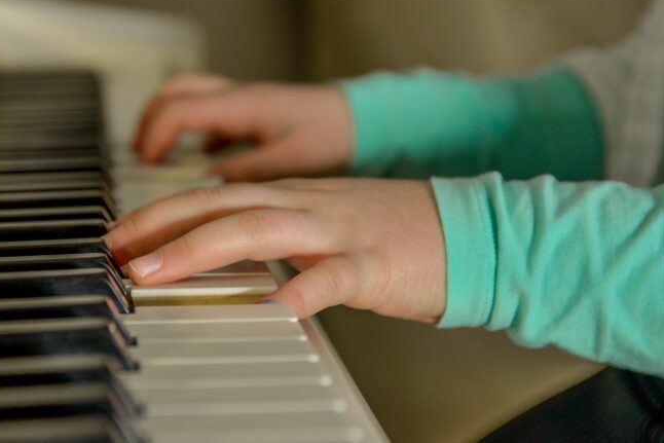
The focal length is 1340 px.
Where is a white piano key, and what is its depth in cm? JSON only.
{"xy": [241, 400], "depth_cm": 34.8}
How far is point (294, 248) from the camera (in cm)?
41.7
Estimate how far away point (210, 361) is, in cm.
36.5
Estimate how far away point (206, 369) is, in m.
0.361
